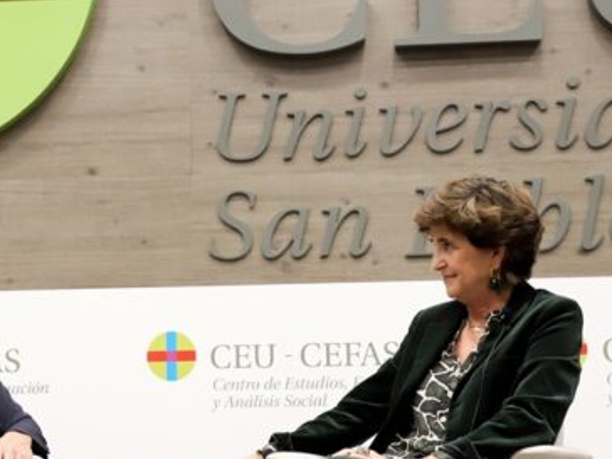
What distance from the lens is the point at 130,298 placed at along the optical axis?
4.38 meters

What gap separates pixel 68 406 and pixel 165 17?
127 centimetres

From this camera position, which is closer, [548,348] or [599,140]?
[548,348]

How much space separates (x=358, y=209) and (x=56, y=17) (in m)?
1.13

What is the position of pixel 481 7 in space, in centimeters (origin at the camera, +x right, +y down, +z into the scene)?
(54, -69, 463)

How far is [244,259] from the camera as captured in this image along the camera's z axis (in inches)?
178

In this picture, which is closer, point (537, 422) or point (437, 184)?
point (537, 422)

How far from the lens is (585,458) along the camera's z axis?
2716 millimetres

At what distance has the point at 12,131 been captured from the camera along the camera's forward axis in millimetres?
4595

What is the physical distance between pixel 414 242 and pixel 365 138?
36cm

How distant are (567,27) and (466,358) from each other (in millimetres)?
2055

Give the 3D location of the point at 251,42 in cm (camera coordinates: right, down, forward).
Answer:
(-17, -58, 457)

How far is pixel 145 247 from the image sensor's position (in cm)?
454

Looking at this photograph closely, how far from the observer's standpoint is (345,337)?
4372 millimetres

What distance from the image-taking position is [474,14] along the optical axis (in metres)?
4.62

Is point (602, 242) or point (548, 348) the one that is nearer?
point (548, 348)

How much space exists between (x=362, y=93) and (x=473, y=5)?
443 mm

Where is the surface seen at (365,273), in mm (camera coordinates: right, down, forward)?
(181, 134, 4520)

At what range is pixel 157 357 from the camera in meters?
4.36

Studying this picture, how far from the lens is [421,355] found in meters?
2.89

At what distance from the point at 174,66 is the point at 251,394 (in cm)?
107
